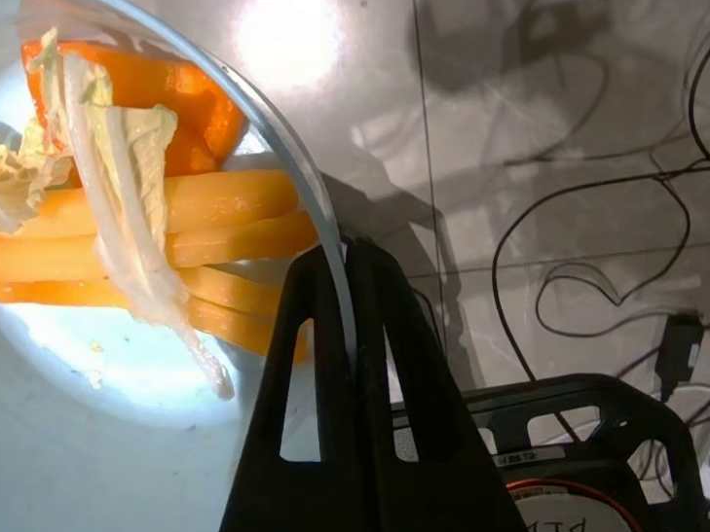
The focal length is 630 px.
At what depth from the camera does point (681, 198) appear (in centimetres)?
103.6

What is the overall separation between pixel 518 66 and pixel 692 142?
0.955 feet

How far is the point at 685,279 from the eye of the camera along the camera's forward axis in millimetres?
1083

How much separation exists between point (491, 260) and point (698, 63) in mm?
407

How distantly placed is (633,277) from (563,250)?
12.7cm

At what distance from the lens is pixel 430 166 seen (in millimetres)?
1023

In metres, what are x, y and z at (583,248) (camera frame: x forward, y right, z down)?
(1.067, 0.370, -0.027)

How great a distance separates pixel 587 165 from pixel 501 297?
9.84 inches

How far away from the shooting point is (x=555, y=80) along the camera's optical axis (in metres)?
0.976

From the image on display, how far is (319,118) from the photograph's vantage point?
0.997 meters

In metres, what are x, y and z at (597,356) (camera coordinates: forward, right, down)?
(1.137, 0.420, 0.160)

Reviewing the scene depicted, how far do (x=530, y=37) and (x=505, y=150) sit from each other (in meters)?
0.165

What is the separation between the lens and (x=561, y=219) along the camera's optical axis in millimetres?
1051

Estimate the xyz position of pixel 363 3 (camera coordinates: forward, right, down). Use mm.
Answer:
(940, 10, -386)

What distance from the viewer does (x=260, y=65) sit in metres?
0.969

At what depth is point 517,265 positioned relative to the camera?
3.536 feet

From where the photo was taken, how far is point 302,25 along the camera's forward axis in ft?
3.119

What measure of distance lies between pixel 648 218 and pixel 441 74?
1.323 feet

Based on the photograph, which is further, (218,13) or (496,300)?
(496,300)

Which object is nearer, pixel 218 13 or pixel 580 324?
pixel 218 13
